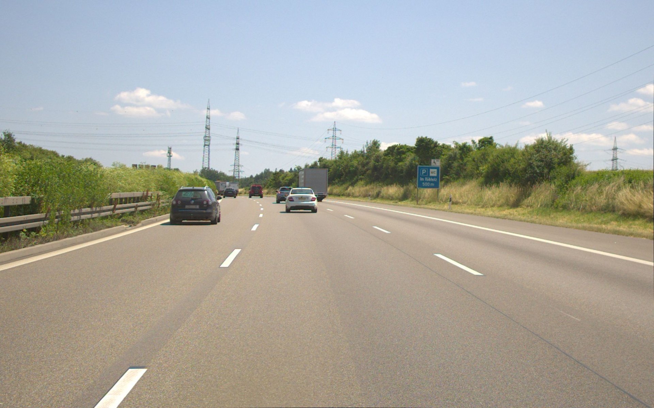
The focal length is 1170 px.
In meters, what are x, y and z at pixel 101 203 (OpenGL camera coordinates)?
(-6.79, -0.11, -35.48)

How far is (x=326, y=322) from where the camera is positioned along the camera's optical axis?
12.7 m

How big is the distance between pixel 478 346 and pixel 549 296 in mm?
5369

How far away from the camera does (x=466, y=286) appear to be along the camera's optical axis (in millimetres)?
17491

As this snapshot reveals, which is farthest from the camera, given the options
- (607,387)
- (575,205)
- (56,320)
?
(575,205)

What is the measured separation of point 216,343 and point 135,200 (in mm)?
35896

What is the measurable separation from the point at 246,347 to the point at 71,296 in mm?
5356

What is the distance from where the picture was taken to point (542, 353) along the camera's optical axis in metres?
10.7

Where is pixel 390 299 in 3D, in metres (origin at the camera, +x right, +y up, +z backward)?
(0.86, -1.30, -15.34)

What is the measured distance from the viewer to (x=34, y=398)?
8.20 m

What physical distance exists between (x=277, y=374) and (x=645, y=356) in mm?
3441

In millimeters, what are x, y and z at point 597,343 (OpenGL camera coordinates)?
(2627, -1377, -11243)

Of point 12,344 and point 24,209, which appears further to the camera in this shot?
point 24,209

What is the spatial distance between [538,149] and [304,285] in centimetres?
6357

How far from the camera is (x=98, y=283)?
57.3 feet

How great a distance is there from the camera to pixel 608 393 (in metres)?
8.56

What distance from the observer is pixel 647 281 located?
19.0m

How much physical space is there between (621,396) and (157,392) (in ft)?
11.0

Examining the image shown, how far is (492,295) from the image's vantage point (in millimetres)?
16088

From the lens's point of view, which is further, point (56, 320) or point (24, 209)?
point (24, 209)

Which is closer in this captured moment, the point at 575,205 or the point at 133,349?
the point at 133,349

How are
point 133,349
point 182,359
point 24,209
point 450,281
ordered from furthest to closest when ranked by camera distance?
point 24,209, point 450,281, point 133,349, point 182,359

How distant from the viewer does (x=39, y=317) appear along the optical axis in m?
13.0
